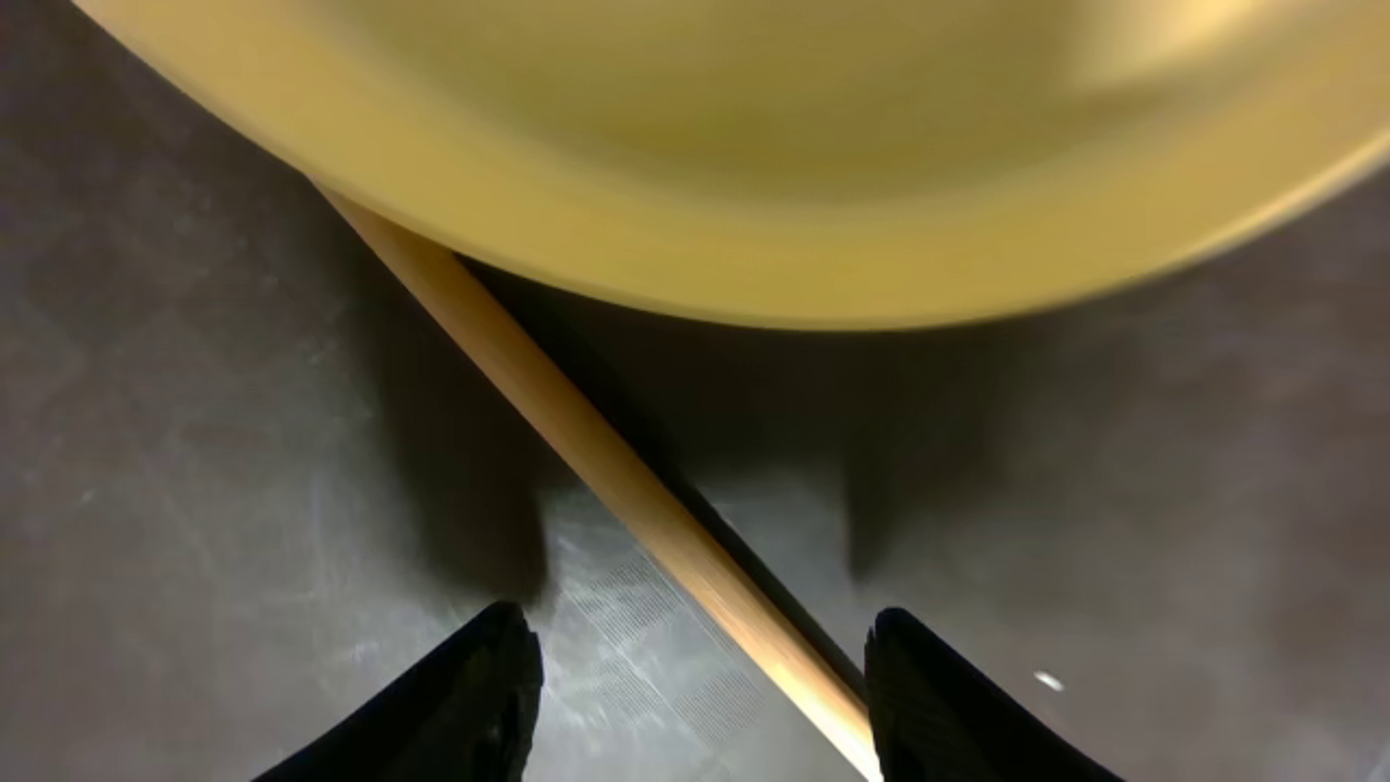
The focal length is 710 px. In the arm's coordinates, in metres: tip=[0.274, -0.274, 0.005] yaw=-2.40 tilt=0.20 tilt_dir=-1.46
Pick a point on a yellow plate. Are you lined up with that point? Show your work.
Yellow plate: pixel (826, 133)
Where the gripper would land: (685, 597)
Offset right in the picture ≈ 0.017 m
Offset up in the picture ≈ 0.066 m
Picture right, in the arm's axes = (cos(yaw), sin(yaw)) = (cos(-2.40), sin(-2.40)) = (-0.737, -0.675)
Picture up, in the arm's axes = (-sin(yaw), cos(yaw)) = (0.675, -0.737)
Move = offset right · picture right + offset up · picture up = 0.017 · (-0.737, -0.675) + 0.066 · (0.675, -0.737) = (0.032, -0.060) m
Target = tip + move = (0.274, -0.274) + (0.032, -0.060) = (0.306, -0.334) m
Distance to move = √(0.032² + (-0.060)²) = 0.068 m
Lined up (within 0.02 m)? 0.068 ≥ 0.02, so no
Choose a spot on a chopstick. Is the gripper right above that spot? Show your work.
Chopstick: pixel (630, 498)
Where the gripper would land: (685, 597)
Offset right in the picture ≈ -0.008 m
Offset up in the picture ≈ 0.017 m
Picture right, in the arm's axes = (cos(yaw), sin(yaw)) = (cos(-2.40), sin(-2.40)) = (-0.737, -0.675)
Picture up, in the arm's axes = (-sin(yaw), cos(yaw)) = (0.675, -0.737)
Move = offset right · picture right + offset up · picture up = -0.008 · (-0.737, -0.675) + 0.017 · (0.675, -0.737) = (0.017, -0.007) m
Target = tip + move = (0.274, -0.274) + (0.017, -0.007) = (0.291, -0.281) m
Distance to move = √(0.017² + (-0.007)²) = 0.018 m
Lined up (within 0.02 m)? 0.018 < 0.02, so yes
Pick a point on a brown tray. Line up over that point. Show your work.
Brown tray: pixel (218, 435)
Where the gripper would land: (685, 597)
Offset right in the picture ≈ -0.062 m
Offset up in the picture ≈ 0.027 m
Picture right, in the arm's axes = (cos(yaw), sin(yaw)) = (cos(-2.40), sin(-2.40)) = (-0.737, -0.675)
Picture up, in the arm's axes = (-sin(yaw), cos(yaw)) = (0.675, -0.737)
Move = offset right · picture right + offset up · picture up = -0.062 · (-0.737, -0.675) + 0.027 · (0.675, -0.737) = (0.064, 0.022) m
Target = tip + move = (0.274, -0.274) + (0.064, 0.022) = (0.338, -0.252) m
Distance to move = √(0.064² + 0.022²) = 0.068 m
Lined up before the move (within 0.02 m)? 0.068 ≥ 0.02, so no
